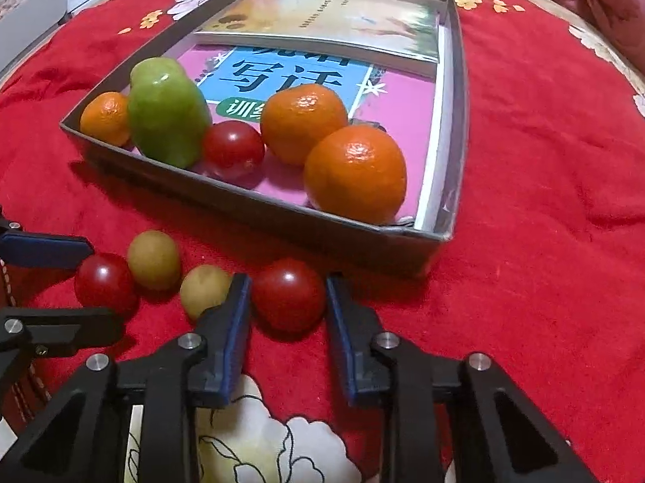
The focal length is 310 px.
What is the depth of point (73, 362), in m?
0.108
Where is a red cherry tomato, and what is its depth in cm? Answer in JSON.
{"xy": [289, 298], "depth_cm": 10.5}
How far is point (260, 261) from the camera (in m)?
0.130
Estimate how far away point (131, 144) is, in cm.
17.5
